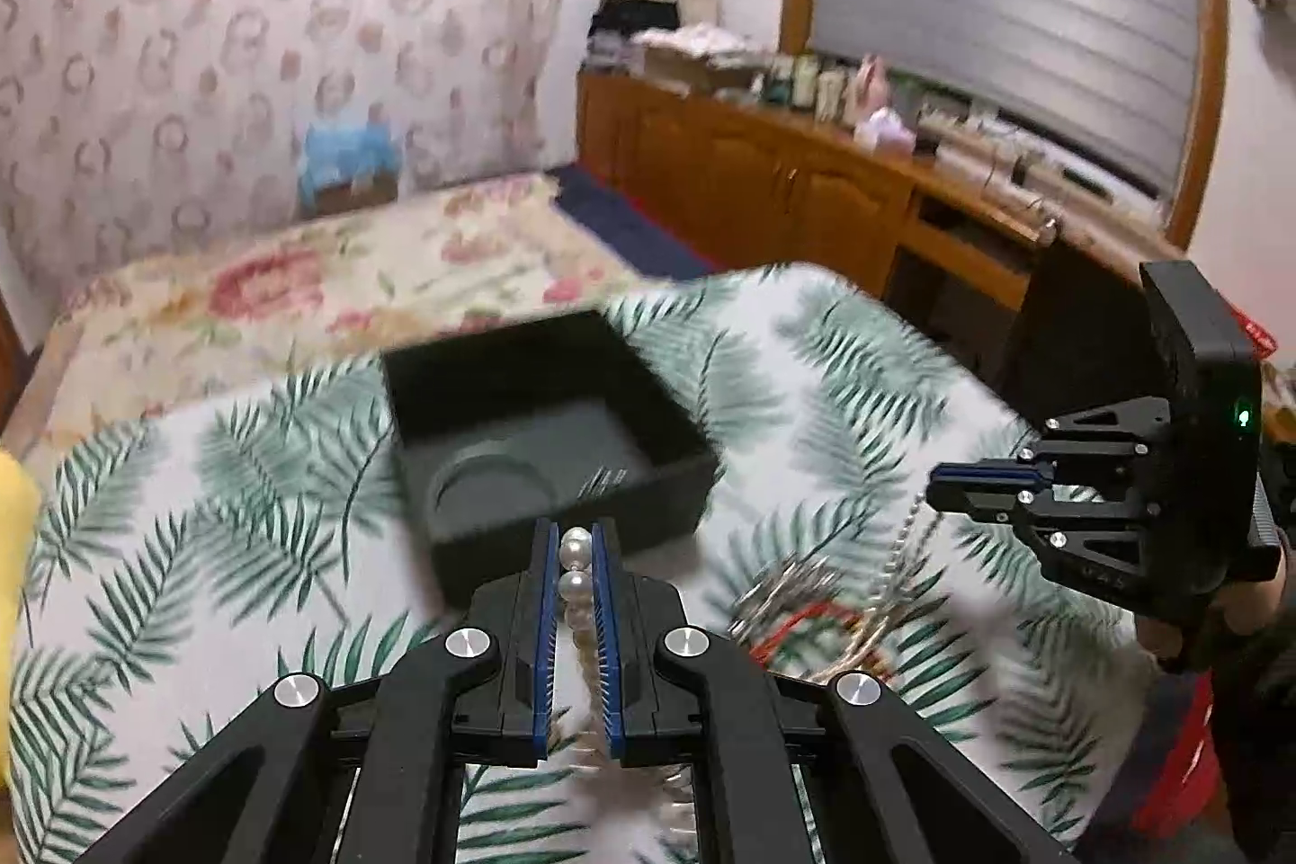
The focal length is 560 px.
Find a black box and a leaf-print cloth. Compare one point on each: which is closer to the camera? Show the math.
Black box: at (509, 420), depth: about 32.0 cm
Leaf-print cloth: at (224, 546), depth: about 24.0 cm
Compare the depths: 24.0 < 32.0
Closer to the camera: leaf-print cloth
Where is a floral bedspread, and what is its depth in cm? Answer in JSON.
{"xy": [174, 331], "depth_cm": 87.3}
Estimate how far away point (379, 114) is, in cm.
177.6
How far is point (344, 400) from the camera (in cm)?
32.9
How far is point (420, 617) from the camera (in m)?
0.224
